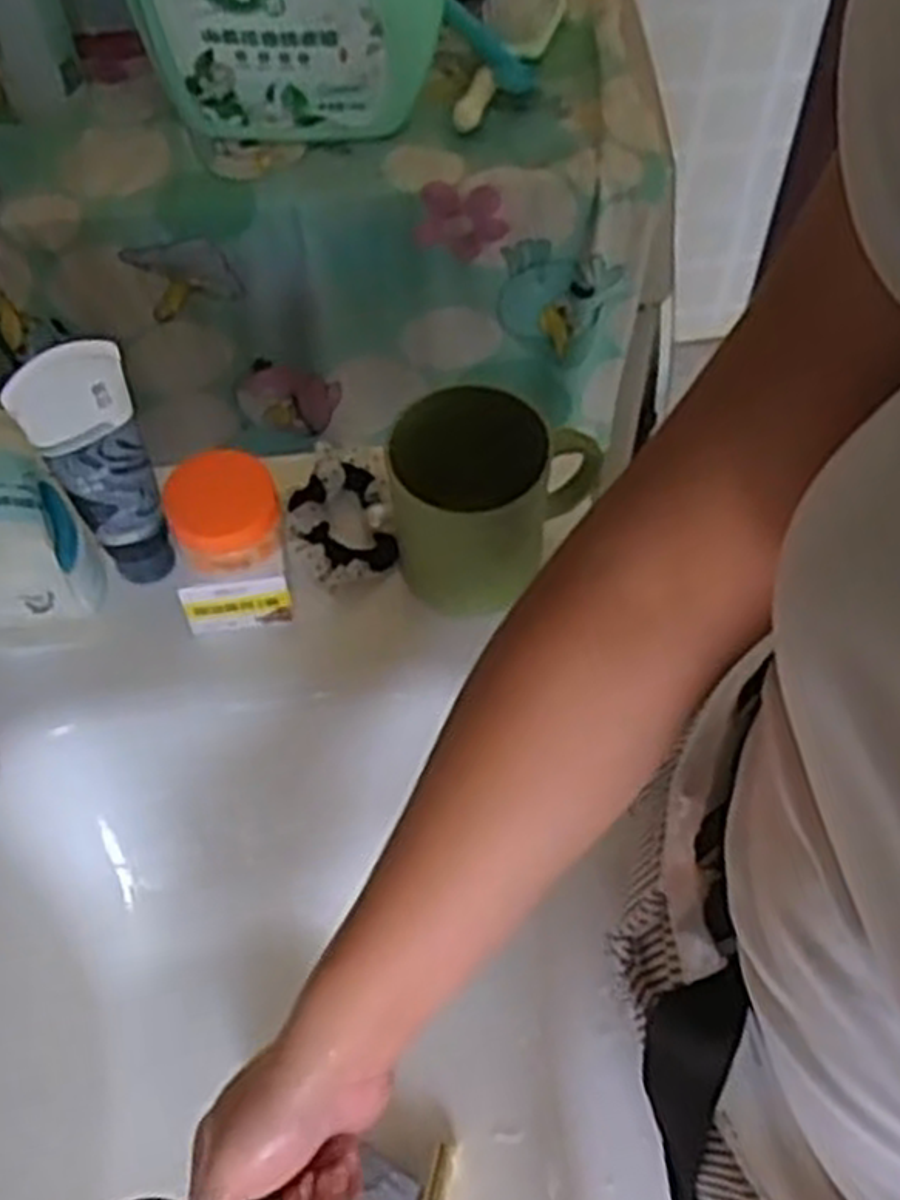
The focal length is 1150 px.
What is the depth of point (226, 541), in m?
0.593
